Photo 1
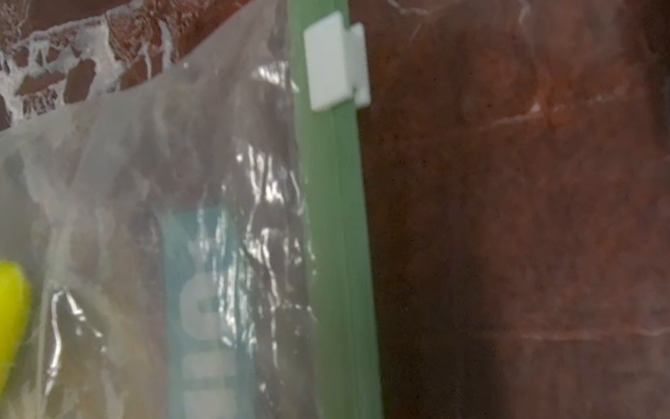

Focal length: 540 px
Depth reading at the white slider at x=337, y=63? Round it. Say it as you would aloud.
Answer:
four inches
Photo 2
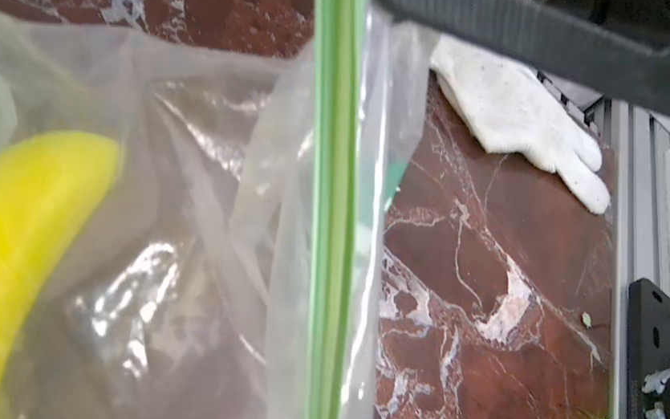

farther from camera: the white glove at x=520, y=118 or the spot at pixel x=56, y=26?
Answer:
the white glove at x=520, y=118
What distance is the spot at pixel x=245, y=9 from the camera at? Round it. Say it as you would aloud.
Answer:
twelve inches
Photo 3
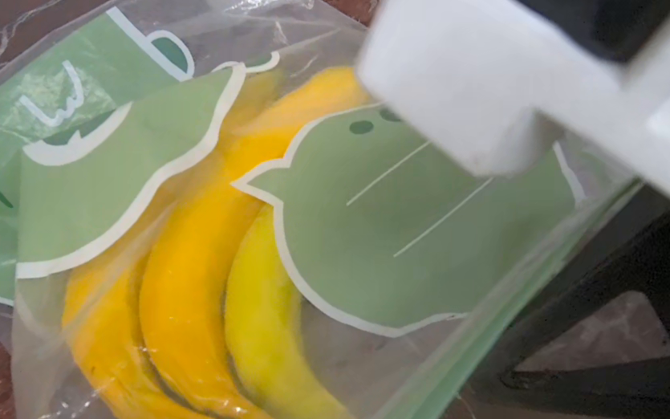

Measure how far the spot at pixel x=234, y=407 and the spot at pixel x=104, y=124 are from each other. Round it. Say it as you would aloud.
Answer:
four inches
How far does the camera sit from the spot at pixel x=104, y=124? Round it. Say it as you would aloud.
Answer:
eight inches
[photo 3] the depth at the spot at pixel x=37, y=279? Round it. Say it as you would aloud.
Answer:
seven inches
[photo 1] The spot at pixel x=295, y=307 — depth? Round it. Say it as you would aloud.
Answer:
five inches
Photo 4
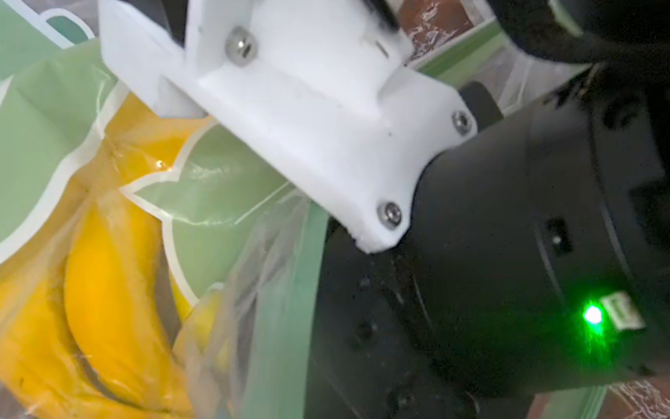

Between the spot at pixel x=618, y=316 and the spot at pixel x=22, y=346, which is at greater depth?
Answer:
the spot at pixel x=22, y=346
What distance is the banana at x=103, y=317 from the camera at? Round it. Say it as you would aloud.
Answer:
seven inches
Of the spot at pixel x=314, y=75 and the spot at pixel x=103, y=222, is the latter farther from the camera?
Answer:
yes
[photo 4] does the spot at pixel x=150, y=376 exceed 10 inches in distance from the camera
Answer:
no
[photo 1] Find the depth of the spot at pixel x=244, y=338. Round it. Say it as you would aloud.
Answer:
five inches
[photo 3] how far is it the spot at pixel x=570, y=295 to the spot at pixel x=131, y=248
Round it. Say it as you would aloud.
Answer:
six inches
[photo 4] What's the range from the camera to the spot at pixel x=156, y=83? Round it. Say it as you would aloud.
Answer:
five inches
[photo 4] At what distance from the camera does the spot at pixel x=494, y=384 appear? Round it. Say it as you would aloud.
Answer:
four inches
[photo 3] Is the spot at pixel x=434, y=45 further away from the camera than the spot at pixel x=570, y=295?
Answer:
no
